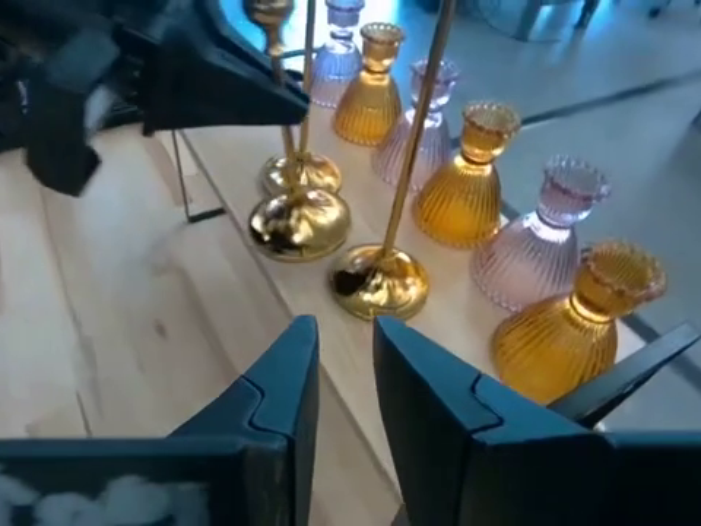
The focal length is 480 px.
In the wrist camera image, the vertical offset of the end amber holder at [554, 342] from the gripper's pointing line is eight centimetres down.
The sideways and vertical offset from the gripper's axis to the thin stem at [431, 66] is four centimetres right and six centimetres up.
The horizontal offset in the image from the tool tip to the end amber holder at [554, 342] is twelve centimetres right.
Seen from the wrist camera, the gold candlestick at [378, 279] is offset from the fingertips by three centimetres right.
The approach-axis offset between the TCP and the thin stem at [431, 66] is fourteen centimetres.
